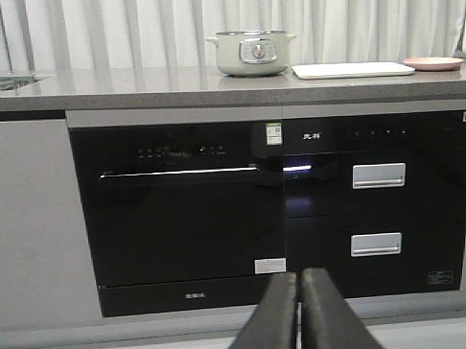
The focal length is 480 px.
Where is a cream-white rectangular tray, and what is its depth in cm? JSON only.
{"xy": [353, 70], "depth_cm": 159.1}
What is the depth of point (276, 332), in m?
0.086
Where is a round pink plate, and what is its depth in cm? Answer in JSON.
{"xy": [433, 64], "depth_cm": 156.9}
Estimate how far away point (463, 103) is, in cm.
140.8
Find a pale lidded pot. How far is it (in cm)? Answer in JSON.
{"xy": [250, 53], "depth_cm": 149.0}
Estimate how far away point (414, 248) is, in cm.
157.0
